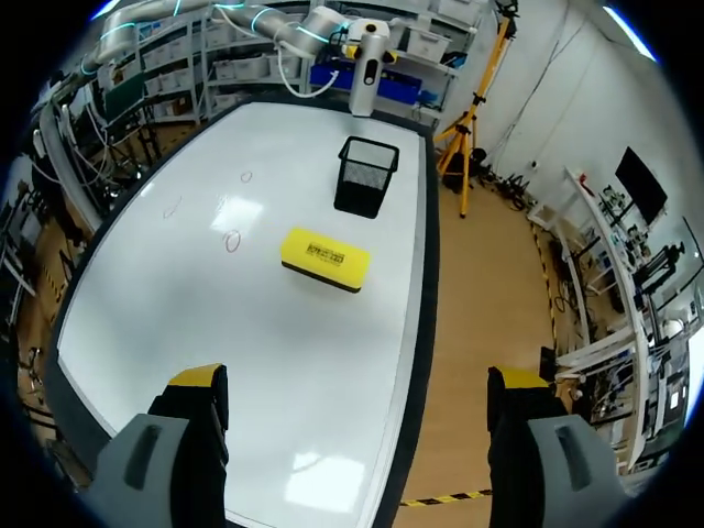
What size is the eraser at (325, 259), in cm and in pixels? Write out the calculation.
True span ≈ 11.0 cm
Endpoints: (281, 243), (365, 273)
Span in pixels = √((365 - 281)² + (273 - 243)²) = 89 px
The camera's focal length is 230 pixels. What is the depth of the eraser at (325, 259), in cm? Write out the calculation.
Distance from the camera = focal length · true span / span in pixels = 230 · 11.0 / 89 = 28.4 cm
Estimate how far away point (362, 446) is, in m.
0.195
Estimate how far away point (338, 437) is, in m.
0.197
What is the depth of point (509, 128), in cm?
168.6
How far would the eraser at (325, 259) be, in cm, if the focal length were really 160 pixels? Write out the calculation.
Distance from the camera = focal length · true span / span in pixels = 160 · 11.0 / 89 = 19.8 cm
